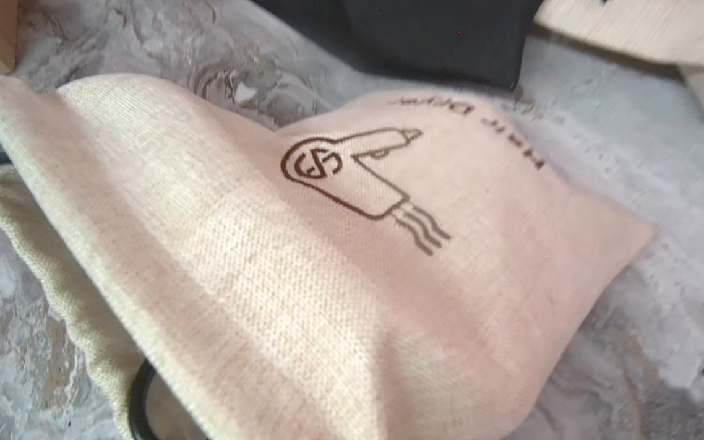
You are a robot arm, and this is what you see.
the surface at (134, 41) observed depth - 423 mm
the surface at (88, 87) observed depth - 165 mm
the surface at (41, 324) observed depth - 280 mm
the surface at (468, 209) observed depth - 172 mm
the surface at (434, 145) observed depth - 194 mm
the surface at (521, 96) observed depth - 294 mm
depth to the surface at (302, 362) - 98 mm
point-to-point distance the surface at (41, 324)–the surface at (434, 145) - 282 mm
